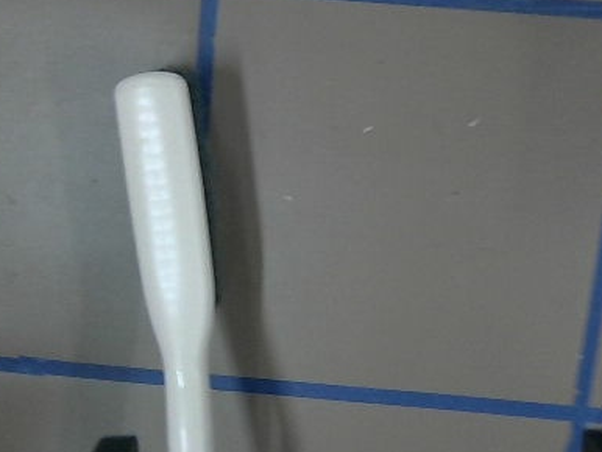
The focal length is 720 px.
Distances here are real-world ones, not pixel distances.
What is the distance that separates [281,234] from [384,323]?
0.082 meters

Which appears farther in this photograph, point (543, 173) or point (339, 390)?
point (339, 390)

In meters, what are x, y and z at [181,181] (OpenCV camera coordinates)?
(-0.061, -0.023, 0.368)

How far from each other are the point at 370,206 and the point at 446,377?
0.116 metres

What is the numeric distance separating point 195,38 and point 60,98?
3.44 inches

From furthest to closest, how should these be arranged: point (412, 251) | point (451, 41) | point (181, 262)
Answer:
point (412, 251)
point (451, 41)
point (181, 262)

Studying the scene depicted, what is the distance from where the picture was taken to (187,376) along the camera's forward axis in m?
0.390

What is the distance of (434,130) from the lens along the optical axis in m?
0.413

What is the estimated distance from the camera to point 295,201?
1.392 feet

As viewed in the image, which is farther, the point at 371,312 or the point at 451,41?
the point at 371,312

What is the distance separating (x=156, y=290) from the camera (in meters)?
0.380

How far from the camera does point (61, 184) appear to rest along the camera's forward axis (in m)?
0.428

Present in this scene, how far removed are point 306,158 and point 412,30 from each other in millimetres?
95

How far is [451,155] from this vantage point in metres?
0.415

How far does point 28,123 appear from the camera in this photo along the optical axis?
1.383ft

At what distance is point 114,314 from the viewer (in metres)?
0.444

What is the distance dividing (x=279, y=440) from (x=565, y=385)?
0.178 meters

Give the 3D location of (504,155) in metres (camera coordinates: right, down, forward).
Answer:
(0.118, -0.041, 0.414)

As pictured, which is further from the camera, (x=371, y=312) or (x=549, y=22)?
(x=371, y=312)

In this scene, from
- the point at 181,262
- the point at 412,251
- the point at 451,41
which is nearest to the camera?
the point at 181,262

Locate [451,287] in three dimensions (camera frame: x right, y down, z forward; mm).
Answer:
(90, 37, 431)

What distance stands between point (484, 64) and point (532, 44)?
0.095 ft

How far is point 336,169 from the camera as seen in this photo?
419 millimetres
